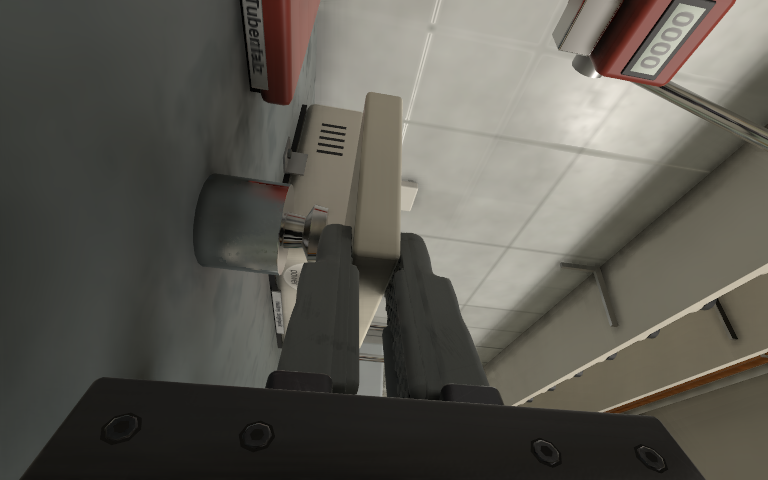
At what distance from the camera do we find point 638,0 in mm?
223

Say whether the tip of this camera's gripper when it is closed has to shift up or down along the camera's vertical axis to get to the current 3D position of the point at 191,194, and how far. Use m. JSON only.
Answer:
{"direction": "up", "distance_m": 0.027}

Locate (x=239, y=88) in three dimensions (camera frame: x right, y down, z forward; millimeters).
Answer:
(-77, -81, 215)

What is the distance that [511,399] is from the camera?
1.328 meters

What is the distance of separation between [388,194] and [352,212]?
25 mm

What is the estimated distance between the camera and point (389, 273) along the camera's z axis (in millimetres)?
140

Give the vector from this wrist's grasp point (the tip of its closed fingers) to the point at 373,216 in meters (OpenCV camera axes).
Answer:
(0.002, -0.016, -0.016)

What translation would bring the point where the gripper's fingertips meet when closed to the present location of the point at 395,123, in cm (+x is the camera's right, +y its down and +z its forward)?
(1.0, -5.5, 0.9)

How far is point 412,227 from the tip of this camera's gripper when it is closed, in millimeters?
725

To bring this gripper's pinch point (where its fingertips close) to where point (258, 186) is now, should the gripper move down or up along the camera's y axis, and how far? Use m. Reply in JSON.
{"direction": "up", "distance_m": 0.033}

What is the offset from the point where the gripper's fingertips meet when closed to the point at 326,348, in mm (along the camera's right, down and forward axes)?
(-7, 16, -67)

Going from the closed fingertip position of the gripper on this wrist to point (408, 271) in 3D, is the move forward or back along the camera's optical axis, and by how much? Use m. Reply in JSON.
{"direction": "back", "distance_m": 0.030}

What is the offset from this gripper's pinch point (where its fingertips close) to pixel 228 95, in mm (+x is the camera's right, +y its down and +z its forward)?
(-71, -79, 44)

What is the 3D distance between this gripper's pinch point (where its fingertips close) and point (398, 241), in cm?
2.3

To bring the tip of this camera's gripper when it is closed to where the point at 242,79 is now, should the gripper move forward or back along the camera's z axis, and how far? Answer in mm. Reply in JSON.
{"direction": "forward", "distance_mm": 65}

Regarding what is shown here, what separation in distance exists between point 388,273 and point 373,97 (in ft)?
0.253

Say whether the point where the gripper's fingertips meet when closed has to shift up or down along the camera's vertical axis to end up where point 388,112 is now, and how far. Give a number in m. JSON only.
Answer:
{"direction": "up", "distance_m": 0.060}

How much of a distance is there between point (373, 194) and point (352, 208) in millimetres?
28

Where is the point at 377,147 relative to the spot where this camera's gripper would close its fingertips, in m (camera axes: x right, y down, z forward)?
(0.003, -0.043, 0.000)

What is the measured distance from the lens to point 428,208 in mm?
820
